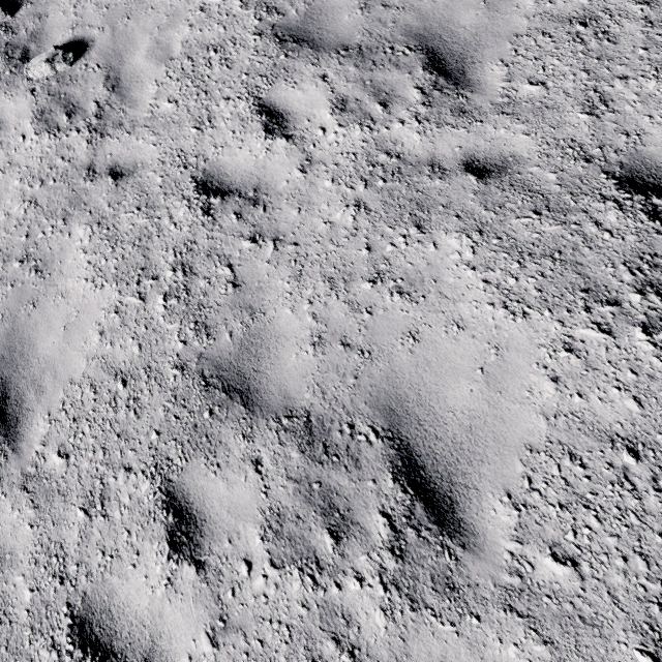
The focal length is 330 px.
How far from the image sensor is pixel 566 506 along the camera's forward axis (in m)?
2.22

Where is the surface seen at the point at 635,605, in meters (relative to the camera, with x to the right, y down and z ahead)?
(1.84, 1.66, 2.00)

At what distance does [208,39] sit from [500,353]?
16.9 ft

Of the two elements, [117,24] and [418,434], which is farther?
[117,24]

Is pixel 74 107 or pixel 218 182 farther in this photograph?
pixel 74 107

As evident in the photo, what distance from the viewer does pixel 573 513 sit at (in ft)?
7.22

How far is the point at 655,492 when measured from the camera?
7.02 feet

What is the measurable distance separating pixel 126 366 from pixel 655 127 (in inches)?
211

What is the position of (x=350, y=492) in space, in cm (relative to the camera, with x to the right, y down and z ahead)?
(15, 124, 254)

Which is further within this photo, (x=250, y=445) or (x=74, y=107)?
(x=74, y=107)

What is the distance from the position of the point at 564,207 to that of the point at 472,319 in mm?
1321

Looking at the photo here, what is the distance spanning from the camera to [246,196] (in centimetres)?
359

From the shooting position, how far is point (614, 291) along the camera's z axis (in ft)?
8.45

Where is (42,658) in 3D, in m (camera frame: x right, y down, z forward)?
(-2.28, 2.59, 2.62)

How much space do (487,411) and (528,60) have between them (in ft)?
11.8

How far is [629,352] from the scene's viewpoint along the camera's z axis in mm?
2414

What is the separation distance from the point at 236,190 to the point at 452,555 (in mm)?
3860

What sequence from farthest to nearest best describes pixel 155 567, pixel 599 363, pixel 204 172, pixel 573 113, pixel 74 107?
pixel 74 107 → pixel 204 172 → pixel 573 113 → pixel 155 567 → pixel 599 363

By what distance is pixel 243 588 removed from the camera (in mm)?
2467

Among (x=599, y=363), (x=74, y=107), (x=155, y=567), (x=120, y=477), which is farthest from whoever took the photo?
(x=74, y=107)

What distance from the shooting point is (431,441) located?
252cm

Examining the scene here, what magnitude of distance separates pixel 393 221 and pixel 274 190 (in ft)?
4.39

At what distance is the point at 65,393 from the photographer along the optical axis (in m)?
3.28
